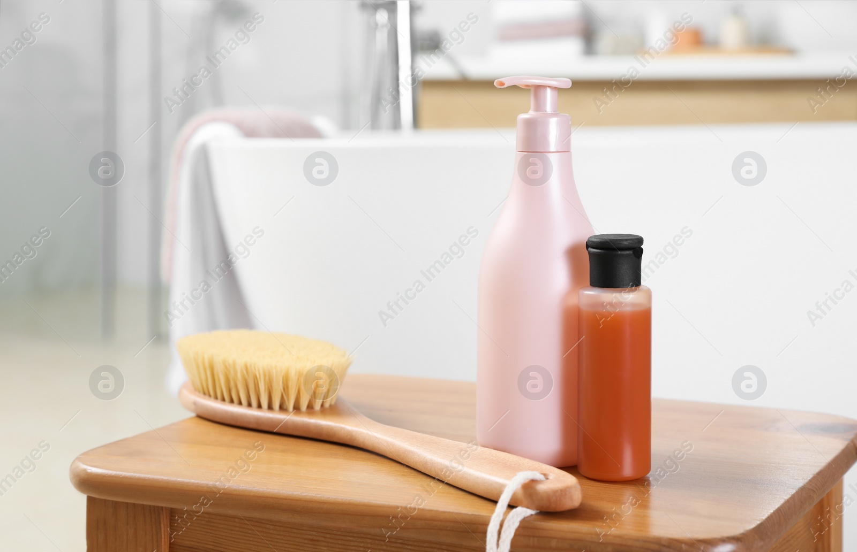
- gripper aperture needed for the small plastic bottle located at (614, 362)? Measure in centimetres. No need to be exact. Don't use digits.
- four centimetres
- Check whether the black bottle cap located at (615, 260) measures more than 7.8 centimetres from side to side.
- nope
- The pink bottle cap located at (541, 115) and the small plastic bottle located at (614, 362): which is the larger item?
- the small plastic bottle
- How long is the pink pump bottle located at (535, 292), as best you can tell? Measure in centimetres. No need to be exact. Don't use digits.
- twenty centimetres
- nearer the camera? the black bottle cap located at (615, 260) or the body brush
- the black bottle cap
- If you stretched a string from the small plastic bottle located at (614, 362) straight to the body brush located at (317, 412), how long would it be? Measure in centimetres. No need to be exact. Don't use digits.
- nineteen centimetres
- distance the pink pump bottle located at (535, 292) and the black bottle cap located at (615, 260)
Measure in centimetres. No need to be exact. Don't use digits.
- five centimetres
